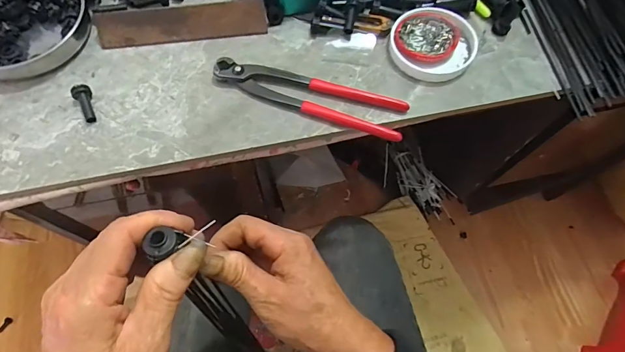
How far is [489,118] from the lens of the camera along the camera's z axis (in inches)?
32.86

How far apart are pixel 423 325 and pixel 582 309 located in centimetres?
46.1

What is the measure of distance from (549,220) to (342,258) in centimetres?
99.5

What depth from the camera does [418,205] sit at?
1147 mm

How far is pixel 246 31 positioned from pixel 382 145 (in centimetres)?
84.6

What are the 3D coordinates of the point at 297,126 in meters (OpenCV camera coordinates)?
(-0.015, -0.049, 0.372)

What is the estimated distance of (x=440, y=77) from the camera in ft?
1.31

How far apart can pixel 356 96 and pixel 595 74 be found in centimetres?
25.9

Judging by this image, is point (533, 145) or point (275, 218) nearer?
point (533, 145)

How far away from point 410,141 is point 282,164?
0.42 metres

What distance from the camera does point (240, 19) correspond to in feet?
1.36

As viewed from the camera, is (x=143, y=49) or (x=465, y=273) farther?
(x=465, y=273)

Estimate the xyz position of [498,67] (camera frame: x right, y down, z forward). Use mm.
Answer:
(203, -118, 410)

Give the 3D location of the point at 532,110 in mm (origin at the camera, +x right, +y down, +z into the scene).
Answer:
(414, -124, 714)

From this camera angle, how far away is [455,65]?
401 millimetres

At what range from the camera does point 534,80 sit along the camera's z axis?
40.4 centimetres

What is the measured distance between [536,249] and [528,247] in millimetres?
23

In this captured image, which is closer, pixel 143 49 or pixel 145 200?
pixel 143 49

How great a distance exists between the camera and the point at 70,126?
369mm

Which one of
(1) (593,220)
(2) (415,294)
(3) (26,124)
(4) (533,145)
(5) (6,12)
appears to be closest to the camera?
(3) (26,124)

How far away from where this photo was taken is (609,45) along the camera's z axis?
1.336 ft

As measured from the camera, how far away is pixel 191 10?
405mm

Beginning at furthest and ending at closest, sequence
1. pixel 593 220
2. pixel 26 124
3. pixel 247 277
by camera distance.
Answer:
pixel 593 220 → pixel 26 124 → pixel 247 277
